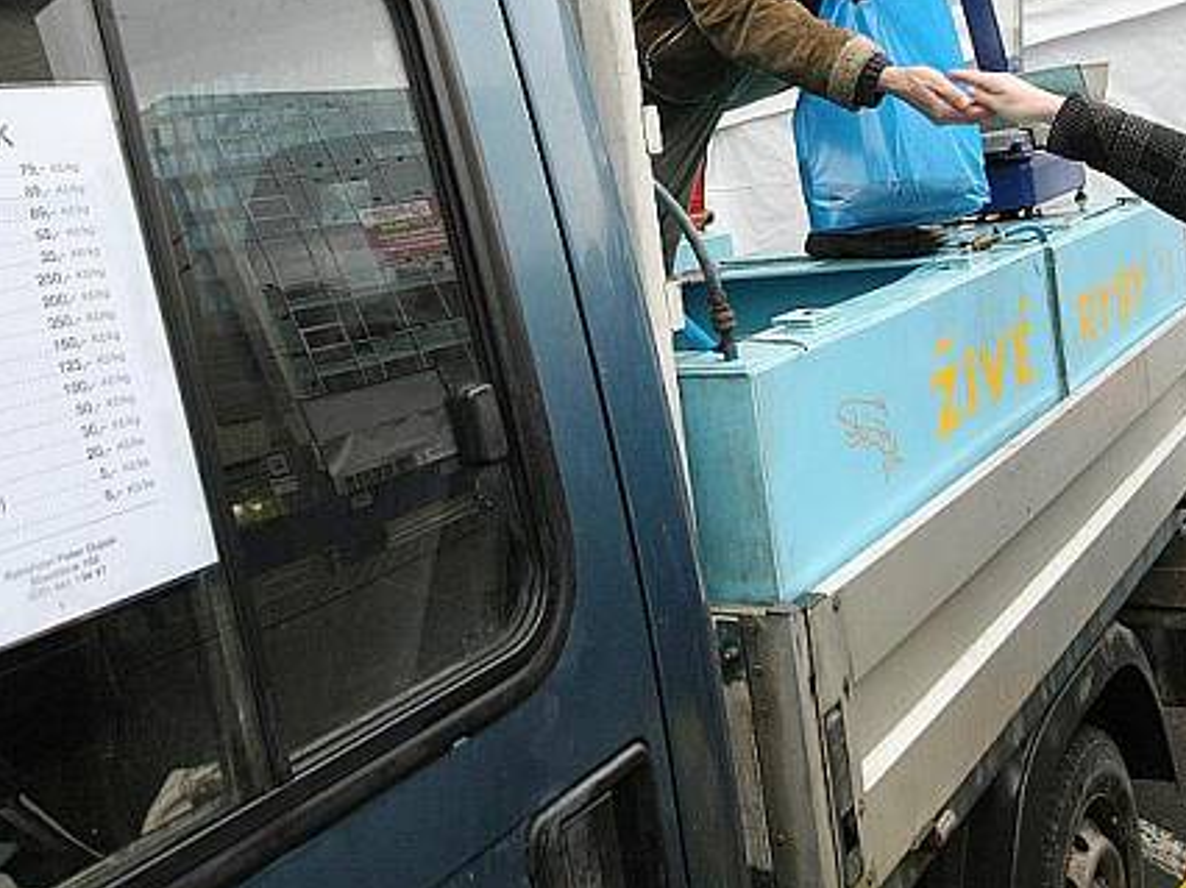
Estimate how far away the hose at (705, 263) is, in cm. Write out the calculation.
Opposite edges: (657, 182), (734, 359)
Physical size: about 24.0 cm
Size in pixels = sqrt((734 - 657)^2 + (359 - 182)^2) = 193 px
Focal length: about 1410 px
Depth = focal length * physical size / size in pixels = 1410 * 24.0 / 193 = 175.3 cm
